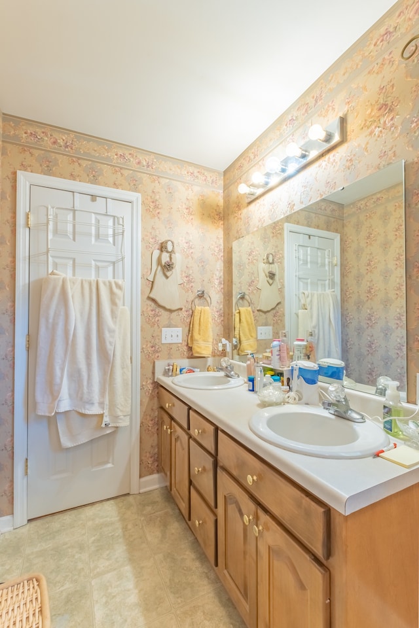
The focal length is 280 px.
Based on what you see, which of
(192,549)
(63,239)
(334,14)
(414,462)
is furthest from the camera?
(63,239)

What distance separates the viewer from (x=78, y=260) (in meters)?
1.78

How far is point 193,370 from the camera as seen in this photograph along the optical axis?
6.70ft

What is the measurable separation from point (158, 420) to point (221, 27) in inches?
85.8

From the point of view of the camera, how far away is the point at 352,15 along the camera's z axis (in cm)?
111

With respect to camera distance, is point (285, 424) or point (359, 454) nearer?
point (359, 454)

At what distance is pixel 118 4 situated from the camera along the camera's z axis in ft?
3.54

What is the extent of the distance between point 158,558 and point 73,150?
241 centimetres

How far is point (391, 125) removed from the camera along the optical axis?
3.51 feet

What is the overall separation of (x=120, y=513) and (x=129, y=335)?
112 centimetres

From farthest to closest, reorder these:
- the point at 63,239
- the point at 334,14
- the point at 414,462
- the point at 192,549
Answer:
the point at 63,239 → the point at 192,549 → the point at 334,14 → the point at 414,462

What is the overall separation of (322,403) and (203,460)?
1.97 ft

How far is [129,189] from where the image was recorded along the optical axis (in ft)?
6.40

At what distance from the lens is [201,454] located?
1.31 m

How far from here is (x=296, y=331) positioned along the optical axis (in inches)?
60.4

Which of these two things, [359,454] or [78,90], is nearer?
[359,454]

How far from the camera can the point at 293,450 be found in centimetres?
81

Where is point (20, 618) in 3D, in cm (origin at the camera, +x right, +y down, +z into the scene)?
(-54, 87, 79)

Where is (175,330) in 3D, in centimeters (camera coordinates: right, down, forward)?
(-26, 12, 206)

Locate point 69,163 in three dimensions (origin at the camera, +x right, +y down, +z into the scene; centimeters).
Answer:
(-90, -97, 178)

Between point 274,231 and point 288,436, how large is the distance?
1179mm

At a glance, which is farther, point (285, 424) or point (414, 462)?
point (285, 424)

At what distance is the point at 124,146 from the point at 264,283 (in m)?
1.37
